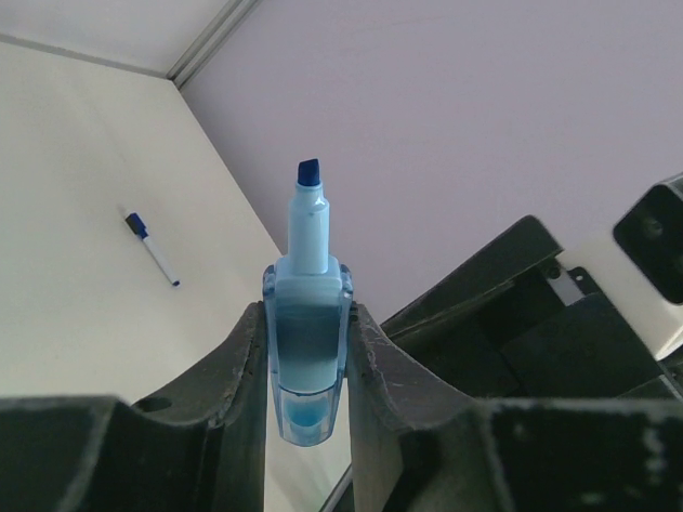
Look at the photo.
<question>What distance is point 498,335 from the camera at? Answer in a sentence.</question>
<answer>Measured from the camera, point 498,335 is 21.9cm away.</answer>
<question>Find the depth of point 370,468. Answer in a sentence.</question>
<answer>The camera is separated from point 370,468 by 8.2cm.</answer>
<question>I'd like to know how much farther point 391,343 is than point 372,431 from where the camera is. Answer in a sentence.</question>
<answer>Taking point 372,431 as the reference, point 391,343 is farther away by 3.0cm.</answer>
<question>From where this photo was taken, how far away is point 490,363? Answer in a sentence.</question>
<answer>In camera coordinates, point 490,363 has a depth of 21.6cm.</answer>
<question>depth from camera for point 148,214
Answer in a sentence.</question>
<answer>The distance from the camera to point 148,214 is 59.8cm.</answer>
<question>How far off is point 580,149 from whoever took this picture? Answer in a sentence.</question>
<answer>The camera sees point 580,149 at a depth of 67.5cm.</answer>
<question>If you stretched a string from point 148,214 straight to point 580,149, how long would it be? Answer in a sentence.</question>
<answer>In the real scene, point 148,214 and point 580,149 are separated by 60.3cm, point to point.</answer>
